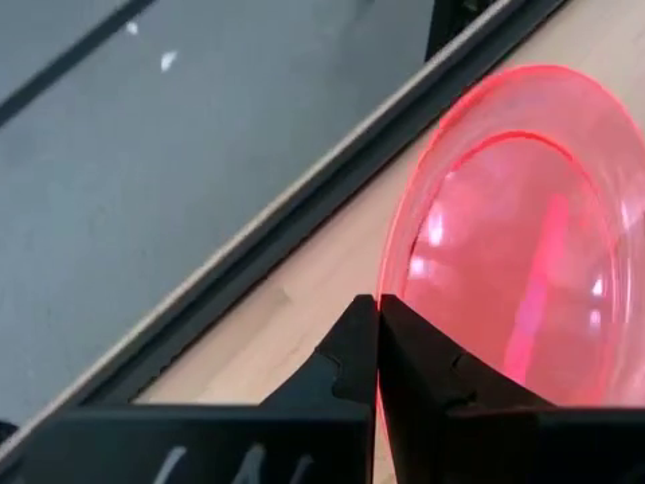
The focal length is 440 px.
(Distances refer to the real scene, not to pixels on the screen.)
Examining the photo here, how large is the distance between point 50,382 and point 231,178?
2.383ft

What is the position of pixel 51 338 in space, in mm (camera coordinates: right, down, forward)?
(-732, 260, 1188)

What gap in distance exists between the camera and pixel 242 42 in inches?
53.32

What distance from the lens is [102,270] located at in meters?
1.22

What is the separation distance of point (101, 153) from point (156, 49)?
1.248ft

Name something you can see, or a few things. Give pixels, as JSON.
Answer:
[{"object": "plate", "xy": [534, 229]}]

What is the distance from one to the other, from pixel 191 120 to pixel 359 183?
3.918 feet

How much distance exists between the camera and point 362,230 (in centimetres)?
23.7

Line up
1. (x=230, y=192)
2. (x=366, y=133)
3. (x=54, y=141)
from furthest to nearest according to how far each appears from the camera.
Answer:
(x=54, y=141), (x=230, y=192), (x=366, y=133)

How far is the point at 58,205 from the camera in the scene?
1.29 metres

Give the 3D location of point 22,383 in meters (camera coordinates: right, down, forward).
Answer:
(-0.798, 0.377, 1.166)

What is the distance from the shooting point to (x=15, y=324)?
1.21 meters

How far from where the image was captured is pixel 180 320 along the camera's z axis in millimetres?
219

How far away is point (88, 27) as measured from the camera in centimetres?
144.7

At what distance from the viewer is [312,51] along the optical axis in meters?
1.32

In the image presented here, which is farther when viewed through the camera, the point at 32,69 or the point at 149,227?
the point at 32,69

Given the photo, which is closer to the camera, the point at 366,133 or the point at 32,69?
the point at 366,133

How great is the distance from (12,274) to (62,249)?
0.16 metres
